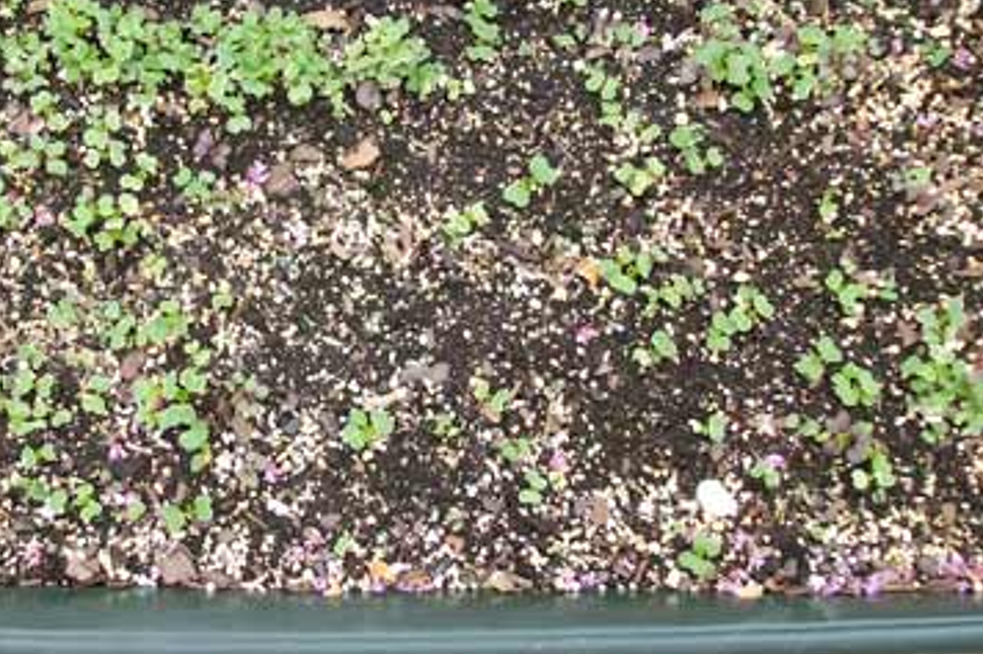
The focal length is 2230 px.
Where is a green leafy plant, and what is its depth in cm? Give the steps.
Position in the image: (945, 376)
Opposite edges: (934, 307), (956, 434)
Span in pixels = √((956 − 934)² + (434 − 307)²) = 129 px
True span ≈ 6.0 cm
Distance = focal length × true span / span in pixels = 2230 × 6.0 / 129 = 103.7 cm
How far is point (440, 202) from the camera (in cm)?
106.3
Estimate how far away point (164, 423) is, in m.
1.03
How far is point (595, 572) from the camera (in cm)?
102.8
